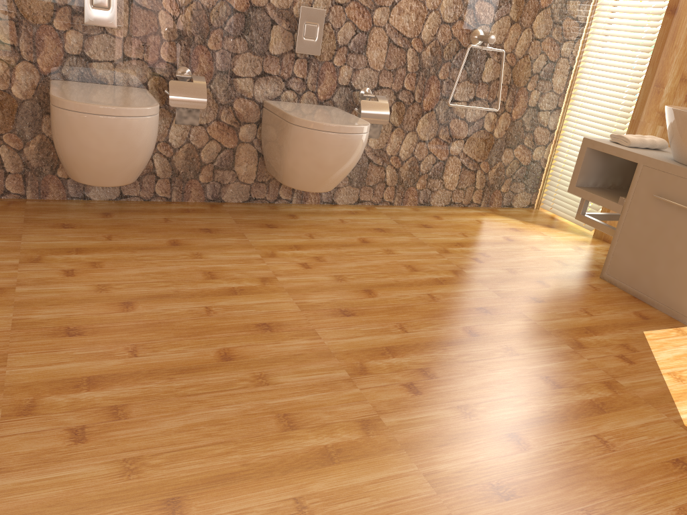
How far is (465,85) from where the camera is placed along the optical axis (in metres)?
3.15

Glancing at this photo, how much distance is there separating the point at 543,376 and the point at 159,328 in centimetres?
115

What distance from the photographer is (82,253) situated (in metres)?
2.11

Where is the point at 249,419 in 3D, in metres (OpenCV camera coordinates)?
(-0.22, 0.38, 1.40)

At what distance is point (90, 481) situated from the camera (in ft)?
3.77

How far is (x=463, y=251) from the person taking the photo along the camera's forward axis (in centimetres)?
276

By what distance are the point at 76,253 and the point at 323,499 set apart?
1.37 metres

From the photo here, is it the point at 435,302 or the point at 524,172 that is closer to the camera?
the point at 435,302

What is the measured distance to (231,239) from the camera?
8.06 feet

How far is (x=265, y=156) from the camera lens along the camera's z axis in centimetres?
281

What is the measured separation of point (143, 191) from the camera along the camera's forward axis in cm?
268

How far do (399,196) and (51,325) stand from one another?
79.8 inches

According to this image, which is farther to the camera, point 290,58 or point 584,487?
point 290,58

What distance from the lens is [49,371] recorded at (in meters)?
1.45

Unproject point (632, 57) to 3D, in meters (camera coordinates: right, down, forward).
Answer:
(1.50, -1.04, 3.08)

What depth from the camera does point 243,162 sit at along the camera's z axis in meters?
2.82

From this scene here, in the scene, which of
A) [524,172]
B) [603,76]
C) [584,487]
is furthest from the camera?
[524,172]

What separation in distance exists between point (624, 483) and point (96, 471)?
117 centimetres

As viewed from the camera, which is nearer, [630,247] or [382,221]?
[630,247]

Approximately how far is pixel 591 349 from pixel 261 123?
172 cm

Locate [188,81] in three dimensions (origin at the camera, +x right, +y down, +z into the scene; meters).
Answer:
(-0.67, -0.76, 2.57)

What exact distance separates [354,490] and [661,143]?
2287mm

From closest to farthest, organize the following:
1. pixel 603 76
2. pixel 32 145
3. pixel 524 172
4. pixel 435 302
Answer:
1. pixel 435 302
2. pixel 32 145
3. pixel 603 76
4. pixel 524 172
